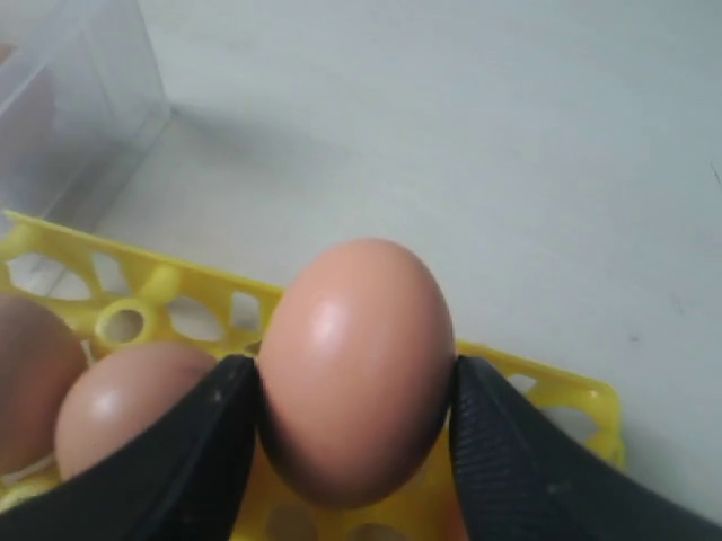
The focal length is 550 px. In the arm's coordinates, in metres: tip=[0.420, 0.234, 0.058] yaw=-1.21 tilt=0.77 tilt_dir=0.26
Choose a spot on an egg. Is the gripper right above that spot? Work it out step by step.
Egg: pixel (355, 339)
Going straight down, the gripper lands at: (357, 393)
Error right in the image ≈ -0.003 m
Error up in the image ≈ 0.006 m
Image right, in the arm's axes = (cos(yaw), sin(yaw)) = (cos(-1.21), sin(-1.21)) = (0.353, -0.936)
Image up, in the arm's axes = (-sin(yaw), cos(yaw)) = (0.936, 0.353)
Move = error right × image right + error up × image up = -0.003 × (0.353, -0.936) + 0.006 × (0.936, 0.353) = (0.005, 0.005) m
Target = tip + move = (0.420, 0.234) + (0.005, 0.005) = (0.425, 0.239) m
Distance to move = √(0.005² + 0.005²) = 0.007 m
Lined up (within 0.02 m)? 0.007 < 0.02, so yes
